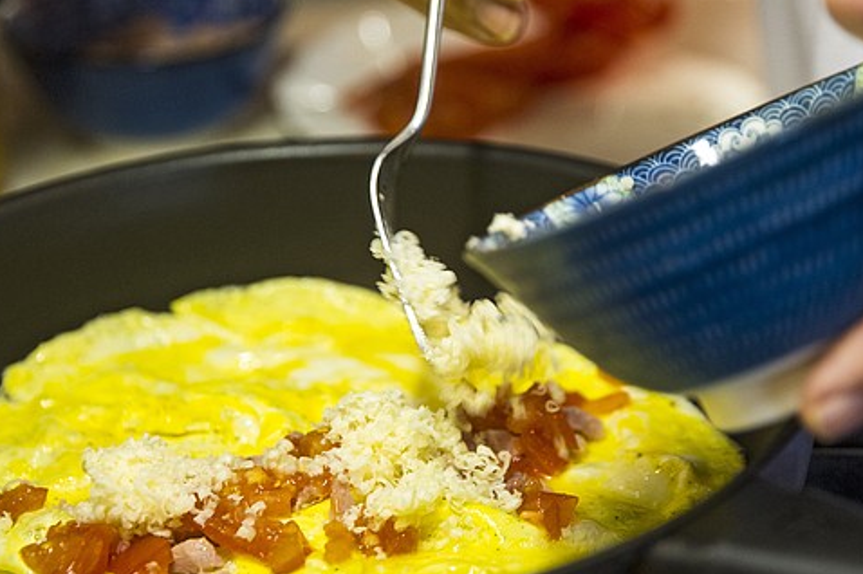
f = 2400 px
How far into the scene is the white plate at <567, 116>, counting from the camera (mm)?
1042 millimeters
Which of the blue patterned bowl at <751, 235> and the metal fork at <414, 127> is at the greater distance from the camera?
The metal fork
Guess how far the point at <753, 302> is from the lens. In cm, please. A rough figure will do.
53 centimeters
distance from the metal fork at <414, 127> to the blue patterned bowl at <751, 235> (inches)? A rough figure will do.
7 inches
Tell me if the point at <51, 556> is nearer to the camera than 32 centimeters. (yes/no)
No
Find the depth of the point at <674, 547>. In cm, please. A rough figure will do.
55 centimeters
